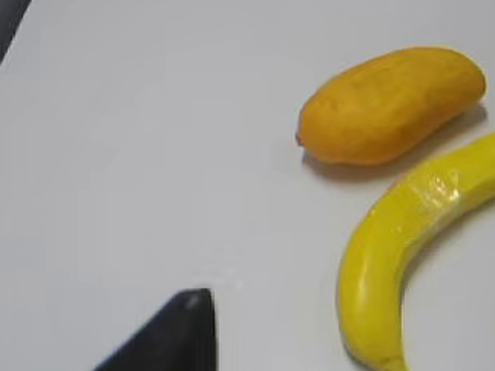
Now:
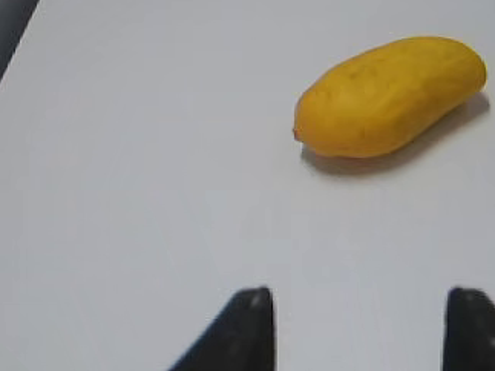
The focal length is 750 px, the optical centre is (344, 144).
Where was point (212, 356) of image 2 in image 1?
on the gripper
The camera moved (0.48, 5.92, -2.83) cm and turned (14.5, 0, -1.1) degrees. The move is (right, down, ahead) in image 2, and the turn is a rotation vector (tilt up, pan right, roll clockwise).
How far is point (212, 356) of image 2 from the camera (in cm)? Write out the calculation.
Match in image 1: it moves with the camera, so can't triangulate
Estimated depth ≈ 9.4 cm
